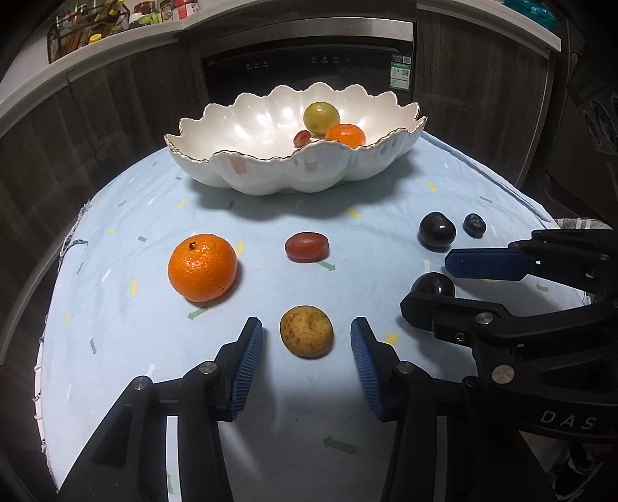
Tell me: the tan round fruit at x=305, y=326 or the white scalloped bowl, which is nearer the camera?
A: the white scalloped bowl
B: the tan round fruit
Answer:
B
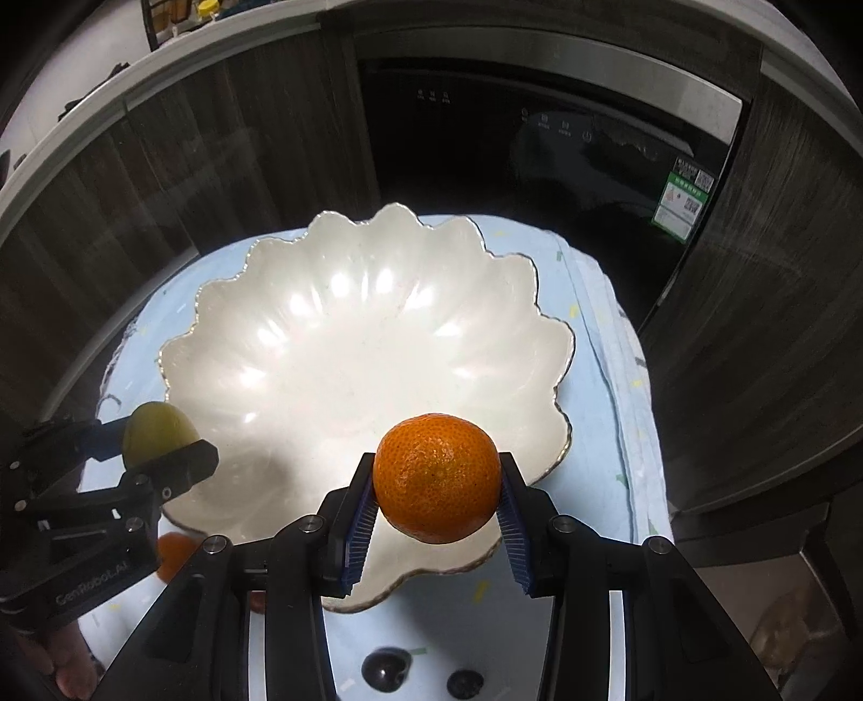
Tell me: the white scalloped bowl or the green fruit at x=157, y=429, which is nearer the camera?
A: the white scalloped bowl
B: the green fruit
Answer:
B
